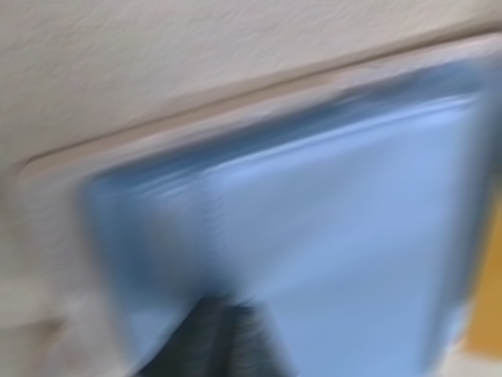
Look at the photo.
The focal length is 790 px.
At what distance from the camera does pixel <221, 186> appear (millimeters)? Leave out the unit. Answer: 133
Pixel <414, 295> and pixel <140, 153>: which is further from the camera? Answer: pixel <414, 295>
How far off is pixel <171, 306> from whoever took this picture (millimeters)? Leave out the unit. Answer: 150
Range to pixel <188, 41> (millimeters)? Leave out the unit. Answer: 126
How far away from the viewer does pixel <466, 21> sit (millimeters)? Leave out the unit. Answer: 145
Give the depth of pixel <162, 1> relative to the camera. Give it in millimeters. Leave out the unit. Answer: 120
